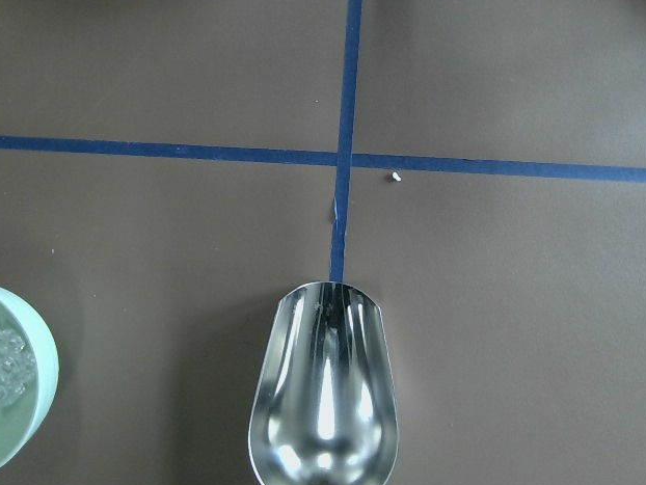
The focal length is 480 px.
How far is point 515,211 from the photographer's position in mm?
343

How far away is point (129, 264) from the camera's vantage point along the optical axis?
1.184 ft

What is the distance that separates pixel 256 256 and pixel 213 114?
0.359 ft

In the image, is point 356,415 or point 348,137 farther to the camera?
point 348,137

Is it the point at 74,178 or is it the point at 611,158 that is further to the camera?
the point at 74,178

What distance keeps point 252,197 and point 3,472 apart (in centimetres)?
28.8

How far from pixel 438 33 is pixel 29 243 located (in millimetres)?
343

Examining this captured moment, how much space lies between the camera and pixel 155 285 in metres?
0.360

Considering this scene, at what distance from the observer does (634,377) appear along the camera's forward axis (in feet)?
1.114

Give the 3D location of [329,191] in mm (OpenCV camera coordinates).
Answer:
(5, -37, 351)

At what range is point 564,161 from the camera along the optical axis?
1.116ft

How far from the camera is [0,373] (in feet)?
1.178

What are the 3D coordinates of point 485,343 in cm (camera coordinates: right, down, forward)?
(11.6, 7.2, 34.5)

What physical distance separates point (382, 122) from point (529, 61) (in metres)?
0.111

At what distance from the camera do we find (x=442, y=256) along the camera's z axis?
1.136 ft

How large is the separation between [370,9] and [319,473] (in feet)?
1.069

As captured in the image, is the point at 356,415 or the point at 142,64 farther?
the point at 142,64

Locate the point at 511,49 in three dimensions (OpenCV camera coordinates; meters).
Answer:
(0.134, -0.138, 0.341)

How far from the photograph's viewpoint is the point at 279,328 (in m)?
0.335

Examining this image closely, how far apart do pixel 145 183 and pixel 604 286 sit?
1.118 feet

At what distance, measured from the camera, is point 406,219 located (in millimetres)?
347
